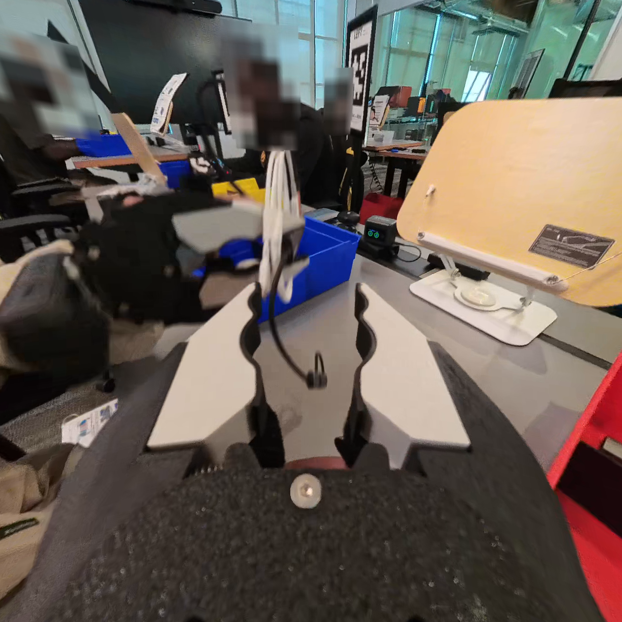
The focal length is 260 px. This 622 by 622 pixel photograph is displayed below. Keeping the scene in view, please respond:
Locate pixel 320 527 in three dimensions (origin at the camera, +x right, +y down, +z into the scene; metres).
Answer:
(0.002, 0.037, 0.045)

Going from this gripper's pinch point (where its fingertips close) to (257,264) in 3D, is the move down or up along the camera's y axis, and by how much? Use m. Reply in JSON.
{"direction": "up", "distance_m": 0.021}

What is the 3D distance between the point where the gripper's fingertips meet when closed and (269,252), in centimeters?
4.8

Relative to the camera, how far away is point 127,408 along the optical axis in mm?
69

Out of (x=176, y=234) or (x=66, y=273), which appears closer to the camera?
(x=66, y=273)

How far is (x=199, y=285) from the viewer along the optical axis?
0.647ft

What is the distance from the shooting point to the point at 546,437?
30.5cm

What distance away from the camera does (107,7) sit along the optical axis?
243.2 cm

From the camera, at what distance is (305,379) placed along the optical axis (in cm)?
35.8

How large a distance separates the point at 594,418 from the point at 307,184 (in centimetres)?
129.6

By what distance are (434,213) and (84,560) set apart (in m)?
0.531

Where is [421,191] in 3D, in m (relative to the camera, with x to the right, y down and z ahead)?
(0.203, -0.218, 0.478)

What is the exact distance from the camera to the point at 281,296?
0.209 metres

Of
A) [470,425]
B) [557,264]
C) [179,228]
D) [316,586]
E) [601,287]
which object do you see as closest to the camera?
[316,586]

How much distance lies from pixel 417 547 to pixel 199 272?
0.350m

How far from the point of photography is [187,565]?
4.1 cm

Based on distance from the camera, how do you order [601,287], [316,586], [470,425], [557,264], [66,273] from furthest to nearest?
[557,264] → [601,287] → [66,273] → [470,425] → [316,586]

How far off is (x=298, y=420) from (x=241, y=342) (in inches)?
10.44

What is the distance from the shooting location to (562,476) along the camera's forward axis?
24.9 cm

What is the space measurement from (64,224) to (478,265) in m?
1.170

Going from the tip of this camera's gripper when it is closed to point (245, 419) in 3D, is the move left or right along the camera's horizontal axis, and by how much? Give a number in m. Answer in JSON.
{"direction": "left", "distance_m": 0.017}

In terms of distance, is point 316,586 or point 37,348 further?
point 37,348

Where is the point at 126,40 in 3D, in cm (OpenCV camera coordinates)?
(-182.9, -267.7, 258.7)

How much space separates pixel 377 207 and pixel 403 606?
9.261 feet

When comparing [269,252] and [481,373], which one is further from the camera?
[481,373]

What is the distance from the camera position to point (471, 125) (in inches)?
16.85

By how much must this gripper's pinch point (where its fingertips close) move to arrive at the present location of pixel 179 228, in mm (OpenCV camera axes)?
(-87, -40, 22)
